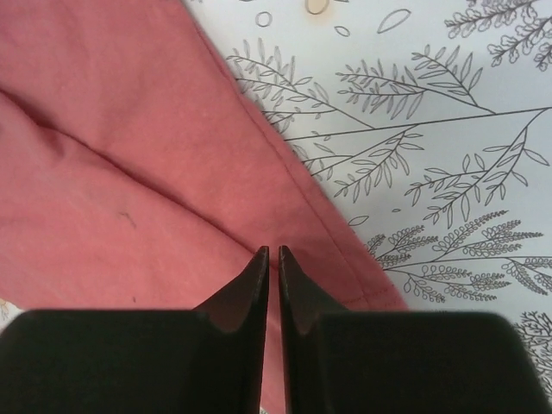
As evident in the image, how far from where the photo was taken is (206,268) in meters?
0.173

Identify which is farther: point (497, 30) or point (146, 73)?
point (146, 73)

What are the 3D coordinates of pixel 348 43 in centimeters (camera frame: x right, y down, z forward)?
(2.7, -6.3, 12.6)

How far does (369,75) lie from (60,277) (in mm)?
237

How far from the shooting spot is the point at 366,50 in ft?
0.408

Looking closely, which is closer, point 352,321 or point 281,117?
point 352,321

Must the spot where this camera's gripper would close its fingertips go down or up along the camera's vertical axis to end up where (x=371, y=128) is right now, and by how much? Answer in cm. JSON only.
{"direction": "up", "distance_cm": 5.1}

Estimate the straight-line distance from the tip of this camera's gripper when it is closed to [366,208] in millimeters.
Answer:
45

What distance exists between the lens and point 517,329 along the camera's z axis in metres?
0.131

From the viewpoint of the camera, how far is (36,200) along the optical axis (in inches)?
8.63

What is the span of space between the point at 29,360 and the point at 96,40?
0.585ft

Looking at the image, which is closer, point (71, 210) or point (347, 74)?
point (347, 74)

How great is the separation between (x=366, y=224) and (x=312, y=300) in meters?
0.065

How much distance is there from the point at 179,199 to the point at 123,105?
55 mm

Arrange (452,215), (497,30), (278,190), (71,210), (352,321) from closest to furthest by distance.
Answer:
1. (352,321)
2. (497,30)
3. (452,215)
4. (278,190)
5. (71,210)

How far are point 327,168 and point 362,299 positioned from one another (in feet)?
0.193

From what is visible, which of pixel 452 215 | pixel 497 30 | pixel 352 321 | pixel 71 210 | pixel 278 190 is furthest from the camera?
pixel 71 210

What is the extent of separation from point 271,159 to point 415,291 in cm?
8.4

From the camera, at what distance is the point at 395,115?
0.127 meters

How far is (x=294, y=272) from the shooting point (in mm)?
110

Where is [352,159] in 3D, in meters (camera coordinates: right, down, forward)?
(0.031, -0.021, 0.138)

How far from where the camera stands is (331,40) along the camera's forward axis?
0.421 feet

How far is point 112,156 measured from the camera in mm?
183

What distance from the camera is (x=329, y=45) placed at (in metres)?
0.129

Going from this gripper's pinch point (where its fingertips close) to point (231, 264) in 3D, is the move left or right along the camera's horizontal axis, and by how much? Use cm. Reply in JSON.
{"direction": "left", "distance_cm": 2.1}

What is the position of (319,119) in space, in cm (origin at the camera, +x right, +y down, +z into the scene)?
(1.8, -3.7, 13.9)

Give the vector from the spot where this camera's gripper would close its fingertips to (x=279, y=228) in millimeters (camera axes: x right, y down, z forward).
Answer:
(3, -11, 6)
